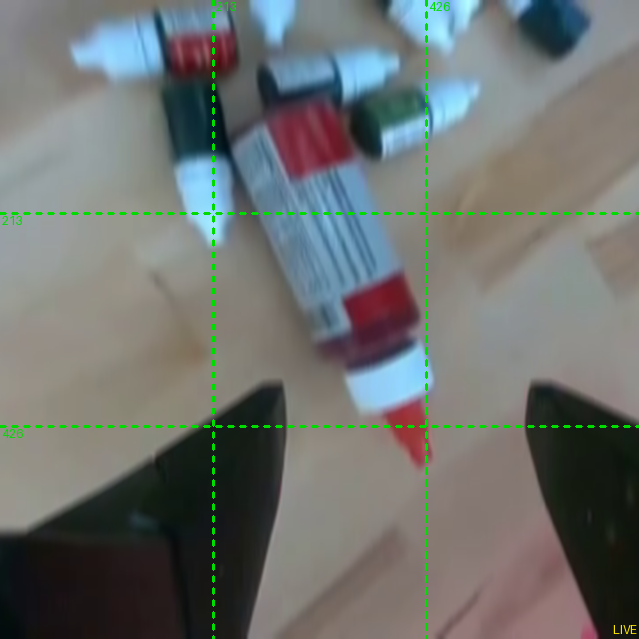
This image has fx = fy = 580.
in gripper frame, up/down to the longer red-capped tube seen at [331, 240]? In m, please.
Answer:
The gripper's vertical error to the longer red-capped tube seen at [331, 240], expressed in its own frame, is 0.018 m up.
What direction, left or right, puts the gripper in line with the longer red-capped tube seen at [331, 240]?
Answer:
To center on the longer red-capped tube seen at [331, 240], the arm must translate left.
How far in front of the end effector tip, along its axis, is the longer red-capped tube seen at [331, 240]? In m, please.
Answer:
The along-axis distance from the fingertips to the longer red-capped tube seen at [331, 240] works out to 0.070 m.
